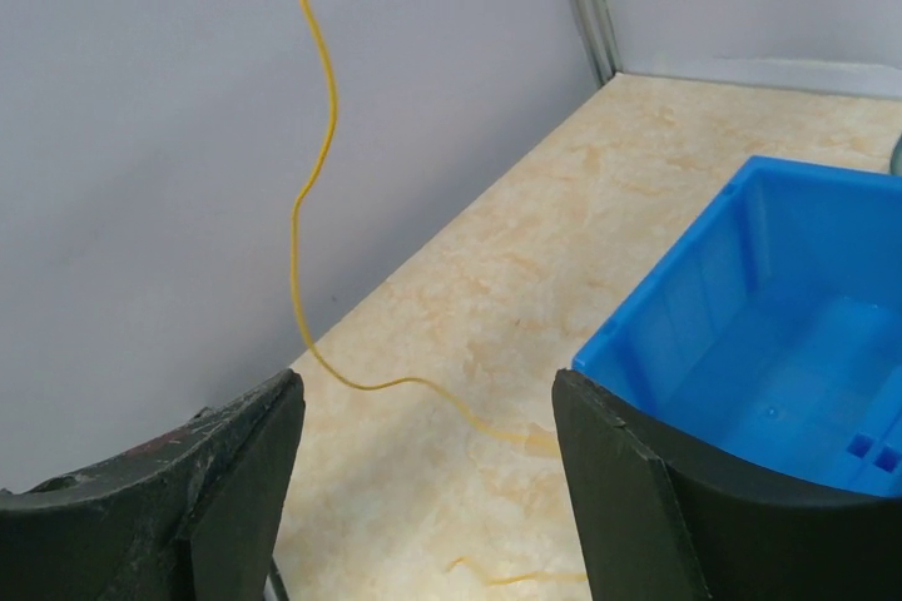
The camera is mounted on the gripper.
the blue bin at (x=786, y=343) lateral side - Right.
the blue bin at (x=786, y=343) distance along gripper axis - 0.153 meters.
